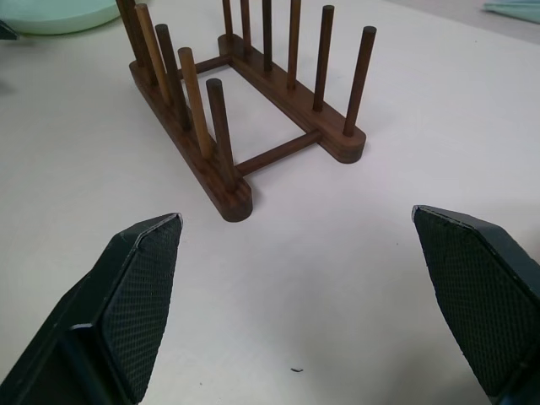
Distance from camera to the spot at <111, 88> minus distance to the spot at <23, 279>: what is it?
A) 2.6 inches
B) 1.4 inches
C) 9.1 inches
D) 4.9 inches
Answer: D)
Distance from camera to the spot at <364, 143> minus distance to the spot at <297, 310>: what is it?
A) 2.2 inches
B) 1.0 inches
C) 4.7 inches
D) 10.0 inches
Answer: A)
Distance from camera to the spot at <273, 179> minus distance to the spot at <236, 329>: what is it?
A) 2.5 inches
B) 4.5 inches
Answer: A)
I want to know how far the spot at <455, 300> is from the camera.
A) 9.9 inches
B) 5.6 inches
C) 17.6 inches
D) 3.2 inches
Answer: D)
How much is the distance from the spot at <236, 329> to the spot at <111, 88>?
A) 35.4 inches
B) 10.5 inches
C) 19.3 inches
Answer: B)
